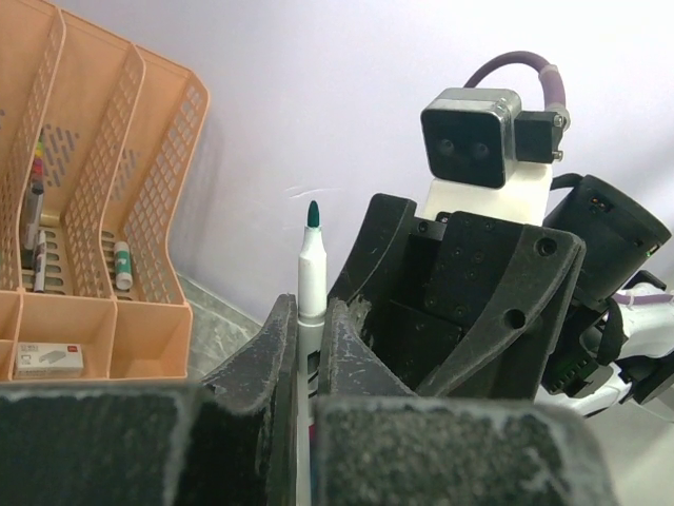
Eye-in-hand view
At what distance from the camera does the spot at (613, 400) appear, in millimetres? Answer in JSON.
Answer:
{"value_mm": 475}
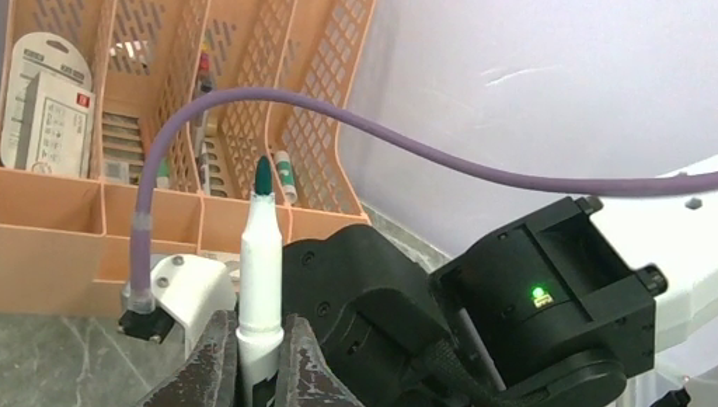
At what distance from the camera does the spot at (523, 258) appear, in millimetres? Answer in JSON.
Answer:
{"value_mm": 272}
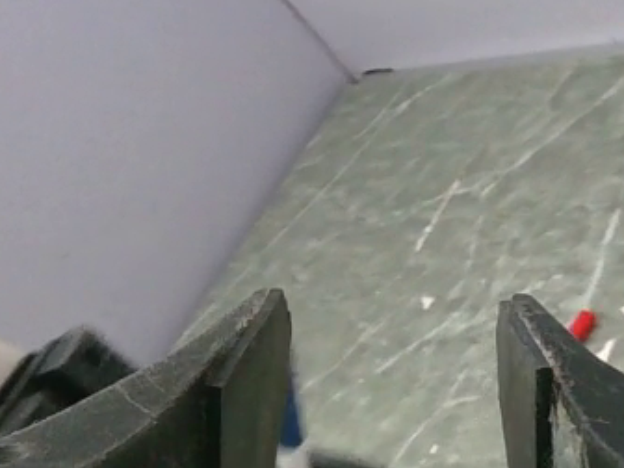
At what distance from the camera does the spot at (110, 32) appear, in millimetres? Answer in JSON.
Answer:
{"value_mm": 854}
